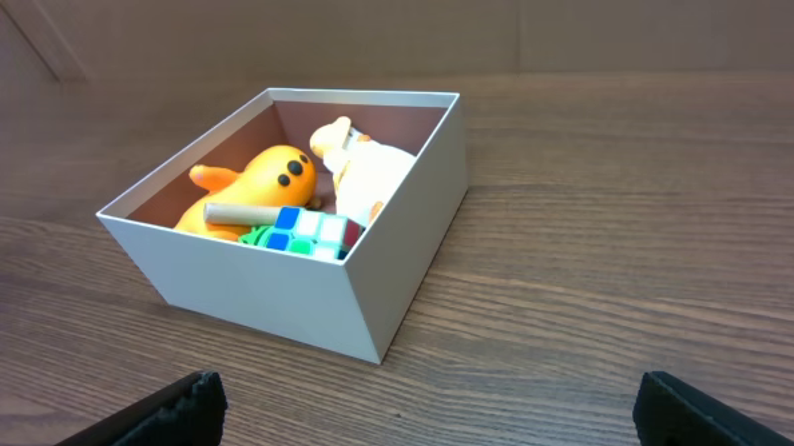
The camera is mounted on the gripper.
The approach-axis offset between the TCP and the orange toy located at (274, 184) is 261 mm.
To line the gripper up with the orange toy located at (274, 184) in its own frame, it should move 121 mm to the left and 34 mm down.
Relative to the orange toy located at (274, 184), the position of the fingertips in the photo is lower.
